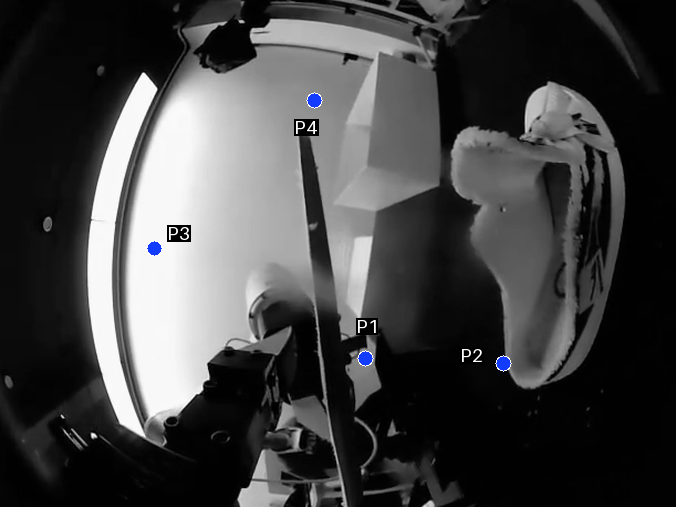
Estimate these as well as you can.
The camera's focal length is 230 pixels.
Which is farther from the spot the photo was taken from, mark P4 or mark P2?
When mark P4 and mark P2 are compared by camera distance, the farther is mark P4.
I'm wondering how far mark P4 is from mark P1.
The distance separating mark P1 and mark P4 is roughly 2.1 m.
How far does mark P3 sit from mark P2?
The vector from mark P2 to mark P3 has a length of 2.1 m.
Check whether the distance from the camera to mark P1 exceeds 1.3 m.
Yes.
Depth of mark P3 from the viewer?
Relative to the camera, mark P3 sits at a depth of 1.4 m.
